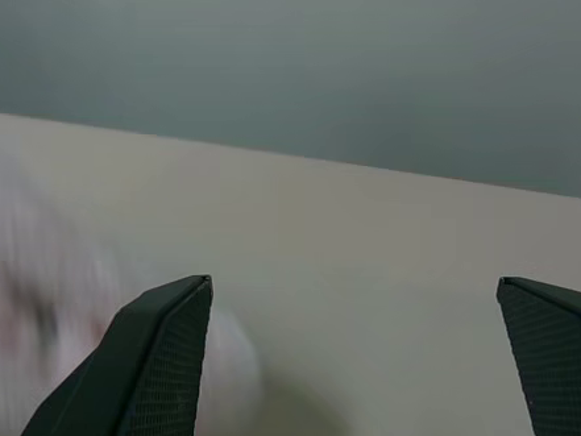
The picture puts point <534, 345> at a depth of 9 centimeters.
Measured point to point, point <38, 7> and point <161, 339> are 95 centimeters apart.
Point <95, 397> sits 6 centimeters from the camera.
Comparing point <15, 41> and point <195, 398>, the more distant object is point <15, 41>.
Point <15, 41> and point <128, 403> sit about 98 centimeters from each other.
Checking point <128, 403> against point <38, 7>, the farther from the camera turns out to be point <38, 7>.
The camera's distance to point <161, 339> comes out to 7 centimeters.
